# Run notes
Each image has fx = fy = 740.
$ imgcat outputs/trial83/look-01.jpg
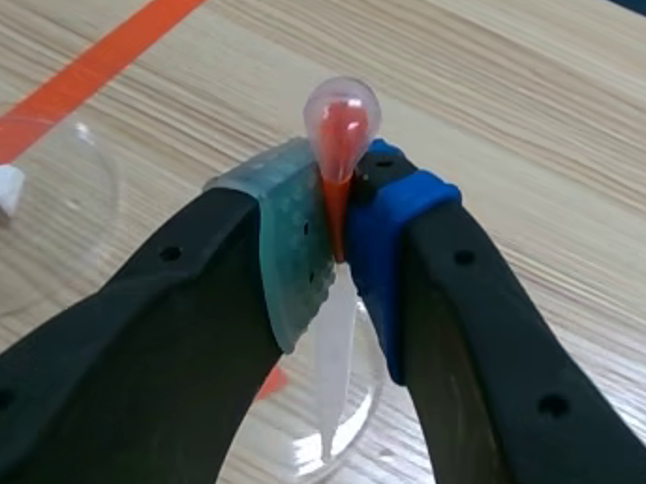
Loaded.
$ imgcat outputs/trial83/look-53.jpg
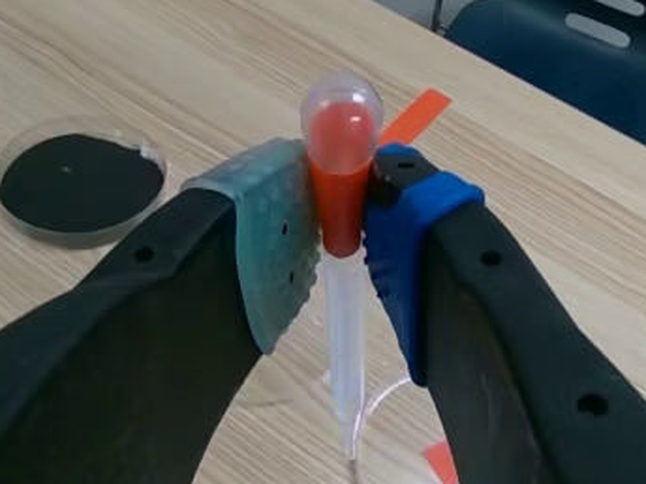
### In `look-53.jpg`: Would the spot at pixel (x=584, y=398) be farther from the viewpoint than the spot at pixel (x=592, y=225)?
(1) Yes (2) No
(2) No

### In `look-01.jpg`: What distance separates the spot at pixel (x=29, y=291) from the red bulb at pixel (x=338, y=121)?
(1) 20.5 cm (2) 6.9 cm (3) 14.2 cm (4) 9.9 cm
(1) 20.5 cm

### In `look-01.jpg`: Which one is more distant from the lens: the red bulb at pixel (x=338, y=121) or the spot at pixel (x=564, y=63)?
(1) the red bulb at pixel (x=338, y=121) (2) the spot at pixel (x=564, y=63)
(2) the spot at pixel (x=564, y=63)

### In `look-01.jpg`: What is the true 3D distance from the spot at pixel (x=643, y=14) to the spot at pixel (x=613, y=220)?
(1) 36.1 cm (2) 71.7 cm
(2) 71.7 cm

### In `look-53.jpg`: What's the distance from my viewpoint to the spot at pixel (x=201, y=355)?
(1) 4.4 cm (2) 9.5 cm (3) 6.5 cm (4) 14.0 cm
(2) 9.5 cm

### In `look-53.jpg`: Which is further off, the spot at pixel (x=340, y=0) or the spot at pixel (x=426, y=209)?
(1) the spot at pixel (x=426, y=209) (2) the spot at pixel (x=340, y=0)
(2) the spot at pixel (x=340, y=0)

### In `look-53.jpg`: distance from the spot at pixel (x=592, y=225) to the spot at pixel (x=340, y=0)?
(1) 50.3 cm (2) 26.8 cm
(2) 26.8 cm

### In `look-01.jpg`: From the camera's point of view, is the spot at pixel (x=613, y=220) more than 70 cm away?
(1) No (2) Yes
(1) No

